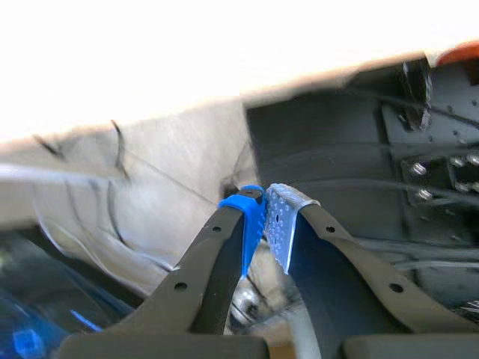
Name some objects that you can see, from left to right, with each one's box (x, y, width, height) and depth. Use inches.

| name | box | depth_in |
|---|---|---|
| black cable | [65, 181, 26, 55] | 34.7 |
| white cable | [99, 228, 75, 43] | 34.6 |
| black cable | [106, 180, 26, 69] | 34.7 |
| black cable | [111, 120, 17, 58] | 34.8 |
| black cable | [223, 142, 256, 38] | 13.9 |
| black cable | [289, 178, 190, 29] | 14.0 |
| black cable | [343, 88, 136, 41] | 13.9 |
| black cable | [353, 236, 126, 24] | 12.3 |

